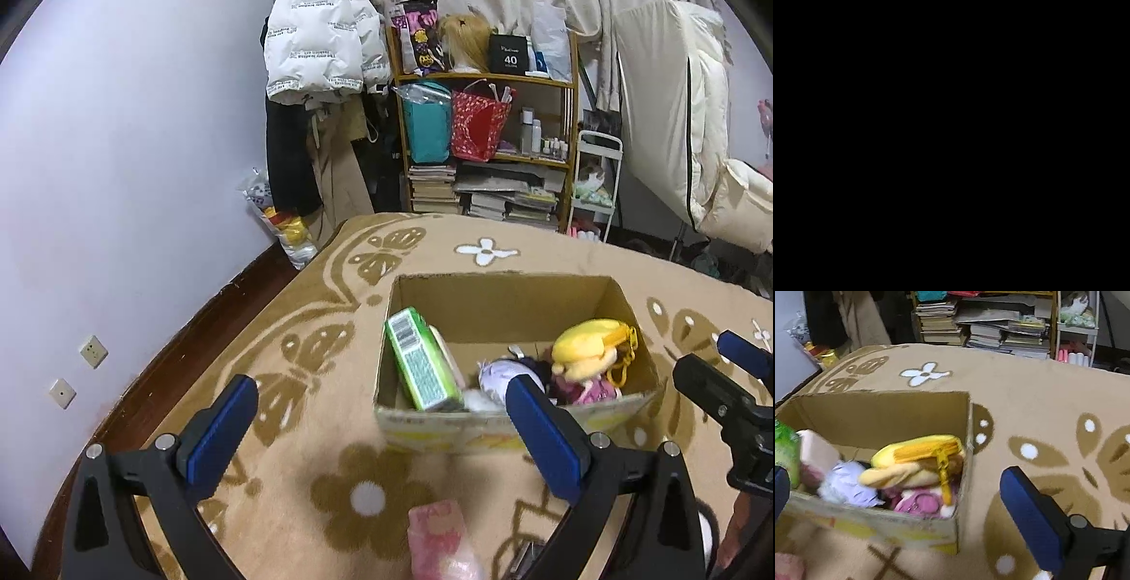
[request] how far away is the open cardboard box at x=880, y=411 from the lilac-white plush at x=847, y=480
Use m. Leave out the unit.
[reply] 0.096
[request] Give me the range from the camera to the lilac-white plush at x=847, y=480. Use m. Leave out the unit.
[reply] 0.251
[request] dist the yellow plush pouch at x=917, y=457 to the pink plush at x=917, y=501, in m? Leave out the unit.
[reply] 0.046
